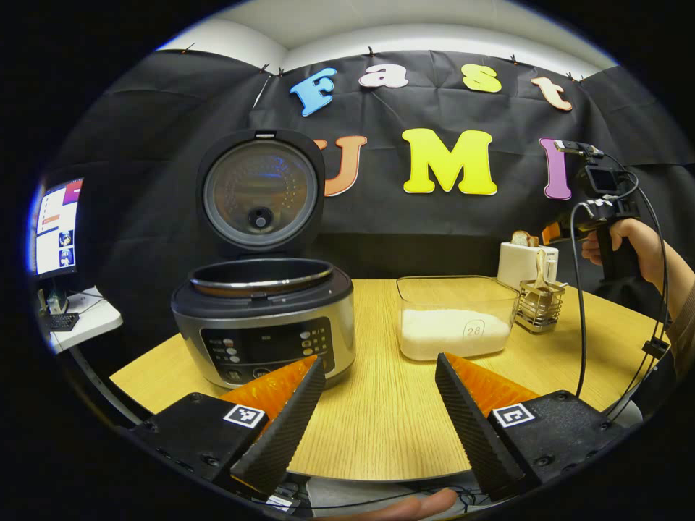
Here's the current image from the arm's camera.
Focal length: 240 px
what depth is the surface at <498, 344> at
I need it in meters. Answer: Roughly 0.259 m.
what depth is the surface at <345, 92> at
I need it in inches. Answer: Roughly 27.5 in.
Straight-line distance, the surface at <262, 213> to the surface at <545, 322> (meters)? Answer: Roughly 0.535 m.
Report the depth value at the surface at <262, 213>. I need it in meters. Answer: Roughly 0.339 m.
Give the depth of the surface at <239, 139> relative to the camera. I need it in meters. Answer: Roughly 0.272 m.
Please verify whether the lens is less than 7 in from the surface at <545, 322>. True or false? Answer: False.
